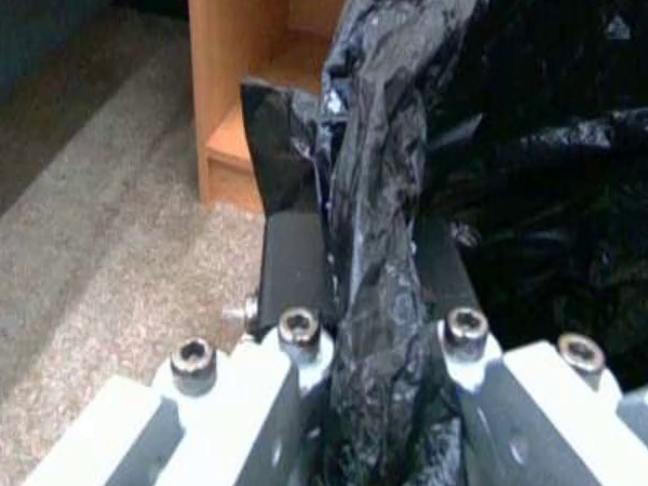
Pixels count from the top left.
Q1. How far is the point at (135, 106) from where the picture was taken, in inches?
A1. 31.6 in or so.

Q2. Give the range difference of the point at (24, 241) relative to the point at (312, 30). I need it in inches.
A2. Estimated -9.1 in.

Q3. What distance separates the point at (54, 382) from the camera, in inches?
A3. Depth: 20.2 in.

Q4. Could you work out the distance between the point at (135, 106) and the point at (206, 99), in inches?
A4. 9.8 in

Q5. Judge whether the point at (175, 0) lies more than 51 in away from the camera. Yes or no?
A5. No

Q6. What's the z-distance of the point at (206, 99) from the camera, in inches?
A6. Close to 24.1 in.

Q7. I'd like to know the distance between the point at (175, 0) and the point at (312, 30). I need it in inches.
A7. About 12.3 in, straight-line.

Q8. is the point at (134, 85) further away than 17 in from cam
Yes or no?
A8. Yes

